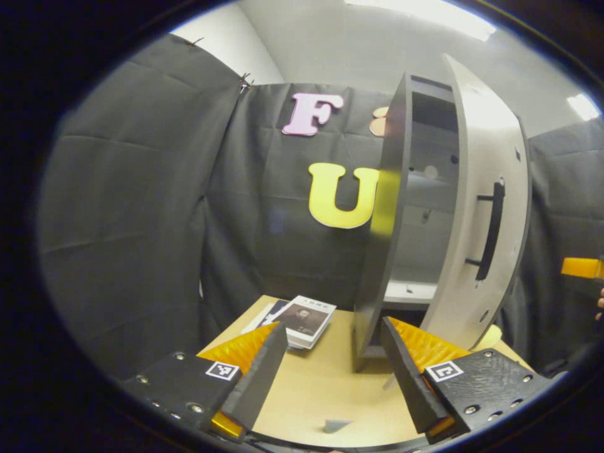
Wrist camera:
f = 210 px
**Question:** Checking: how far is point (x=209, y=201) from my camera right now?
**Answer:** Maybe 466 mm.

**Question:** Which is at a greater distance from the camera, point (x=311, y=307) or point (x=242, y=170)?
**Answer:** It would be point (x=242, y=170).

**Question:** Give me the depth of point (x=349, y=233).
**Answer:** About 402 mm from the camera.

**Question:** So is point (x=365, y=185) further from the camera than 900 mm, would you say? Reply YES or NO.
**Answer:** NO.

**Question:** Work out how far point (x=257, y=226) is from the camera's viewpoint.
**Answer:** Maybe 443 mm.

